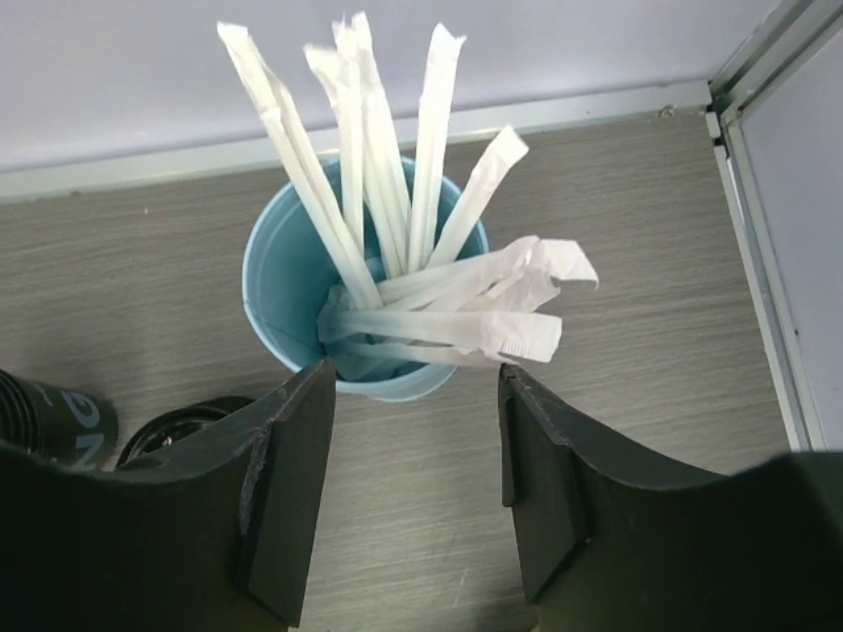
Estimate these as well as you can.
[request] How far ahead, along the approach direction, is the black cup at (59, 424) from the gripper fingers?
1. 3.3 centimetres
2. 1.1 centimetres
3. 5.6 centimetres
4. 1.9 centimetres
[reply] 3
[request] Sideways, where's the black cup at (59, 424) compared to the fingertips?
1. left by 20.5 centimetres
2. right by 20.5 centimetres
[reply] 1
